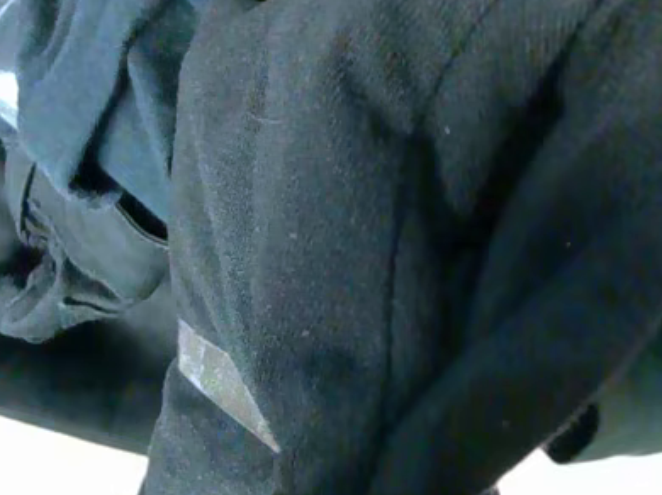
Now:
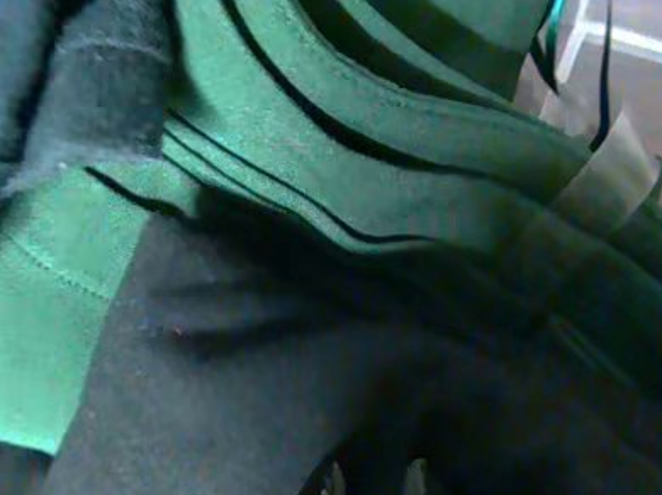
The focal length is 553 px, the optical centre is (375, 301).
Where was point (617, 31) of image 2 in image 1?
out of view
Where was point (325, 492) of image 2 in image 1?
on the gripper
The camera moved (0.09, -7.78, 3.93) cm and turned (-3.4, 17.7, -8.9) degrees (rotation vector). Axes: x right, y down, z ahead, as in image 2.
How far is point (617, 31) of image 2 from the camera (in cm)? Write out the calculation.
Same point in image 1: out of view, so can't triangulate
Estimated depth ≈ 14.1 cm
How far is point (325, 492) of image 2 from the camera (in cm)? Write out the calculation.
Same point in image 1: it moves with the camera, so can't triangulate
Estimated depth ≈ 7.8 cm
